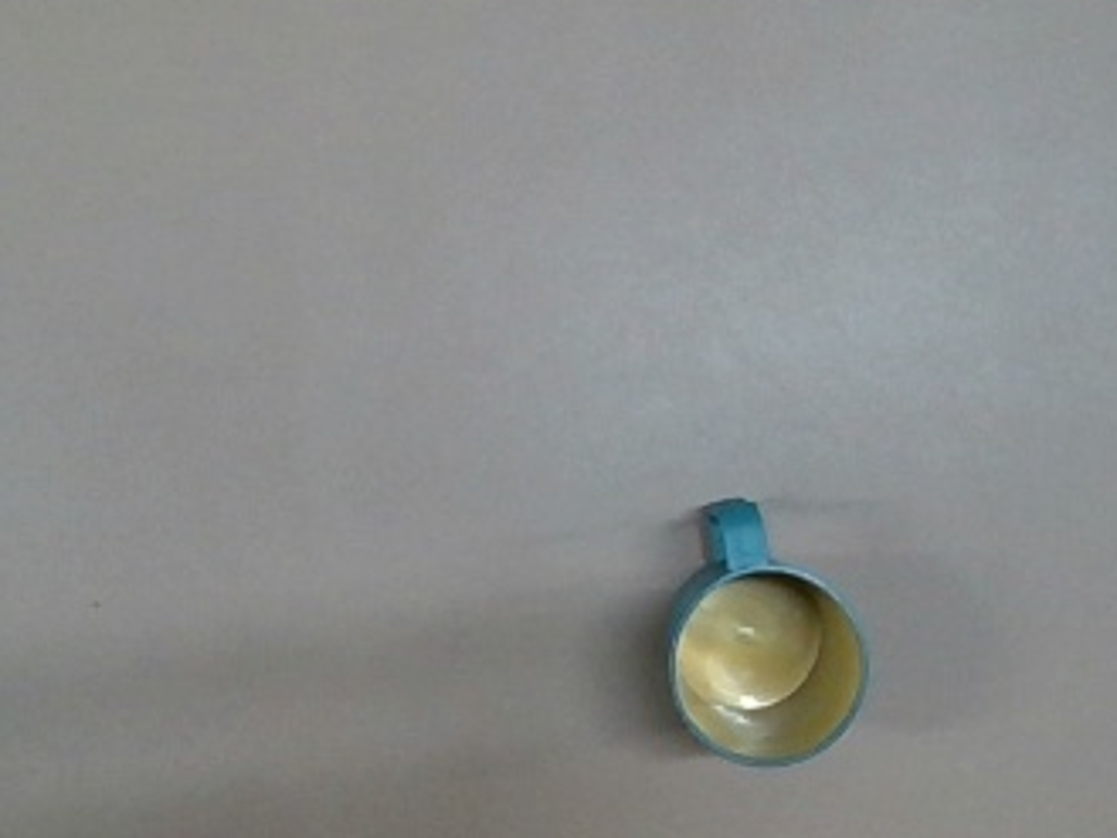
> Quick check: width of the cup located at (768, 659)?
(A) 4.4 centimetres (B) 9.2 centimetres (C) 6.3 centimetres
B
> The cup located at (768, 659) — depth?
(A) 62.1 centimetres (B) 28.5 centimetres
A
